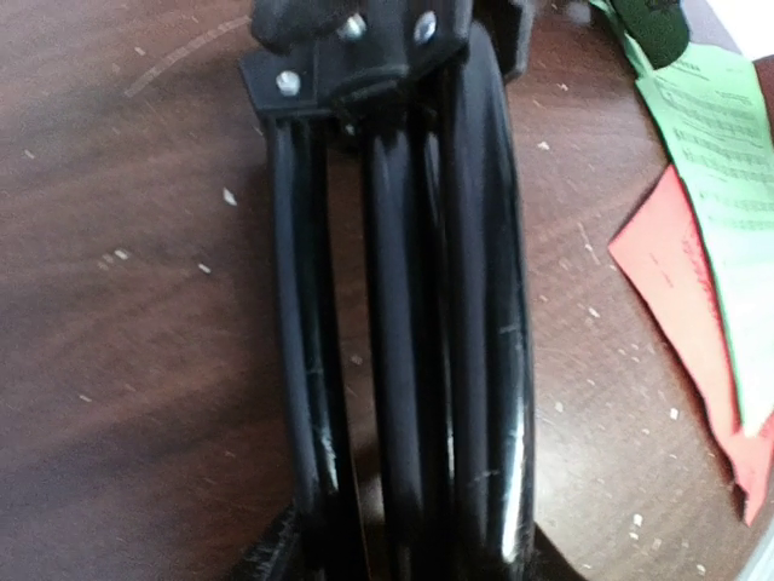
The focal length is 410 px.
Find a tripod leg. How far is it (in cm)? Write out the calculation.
Position in the image: (327, 493)
Edges: (284, 354), (338, 348)
Size in the image = √((338 - 284)² + (354 - 348)²) = 54 px
Real size ≈ 1.0 cm
Depth = focal length × real size / size in the image = 410 × 1.0 / 54 = 7.6 cm
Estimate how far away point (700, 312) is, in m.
0.165
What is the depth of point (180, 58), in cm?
10.7
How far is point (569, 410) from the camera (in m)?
0.129
